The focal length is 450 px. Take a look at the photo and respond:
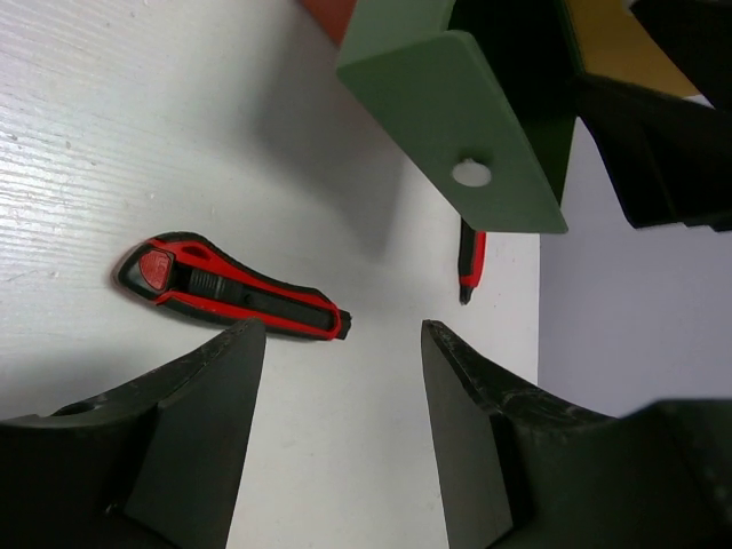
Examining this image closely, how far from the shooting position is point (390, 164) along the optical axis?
0.38 m

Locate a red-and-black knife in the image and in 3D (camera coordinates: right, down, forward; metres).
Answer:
(229, 292), at (-0.066, 0.007, 0.231)

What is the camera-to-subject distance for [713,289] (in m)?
0.64

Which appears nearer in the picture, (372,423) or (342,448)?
(342,448)

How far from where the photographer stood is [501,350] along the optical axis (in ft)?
1.92

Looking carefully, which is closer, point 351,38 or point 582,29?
point 351,38

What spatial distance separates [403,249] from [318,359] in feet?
0.44

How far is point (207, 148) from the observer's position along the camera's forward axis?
0.785ft

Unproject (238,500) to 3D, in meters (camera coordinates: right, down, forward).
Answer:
(-0.069, 0.128, 0.258)

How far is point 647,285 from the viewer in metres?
0.68

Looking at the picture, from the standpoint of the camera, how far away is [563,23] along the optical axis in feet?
0.87

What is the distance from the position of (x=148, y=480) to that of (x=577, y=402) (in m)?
0.80

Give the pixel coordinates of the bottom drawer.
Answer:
(326, 12)

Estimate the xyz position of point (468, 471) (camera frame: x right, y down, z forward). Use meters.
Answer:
(0.021, 0.037, 0.085)

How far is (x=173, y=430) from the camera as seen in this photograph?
0.259 feet

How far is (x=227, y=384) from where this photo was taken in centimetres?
10.9

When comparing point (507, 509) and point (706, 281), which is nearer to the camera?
point (507, 509)

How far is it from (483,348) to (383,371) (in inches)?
8.29

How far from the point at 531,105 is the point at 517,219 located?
0.10 m
